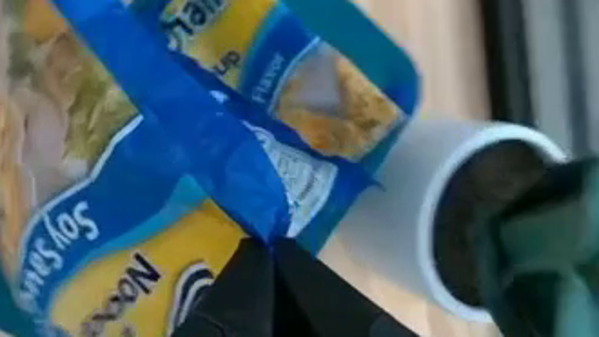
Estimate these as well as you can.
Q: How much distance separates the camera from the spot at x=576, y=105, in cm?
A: About 40.9 centimetres from the camera.
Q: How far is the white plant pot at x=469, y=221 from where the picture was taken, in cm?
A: 28.7 centimetres from the camera.
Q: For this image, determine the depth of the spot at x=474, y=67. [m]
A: Approximately 0.369 metres.
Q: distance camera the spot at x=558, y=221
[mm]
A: Maybe 232 millimetres.
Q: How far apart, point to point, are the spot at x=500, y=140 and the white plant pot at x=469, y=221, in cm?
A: Around 4.1 centimetres, point to point.
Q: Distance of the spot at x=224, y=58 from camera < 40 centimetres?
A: Yep.
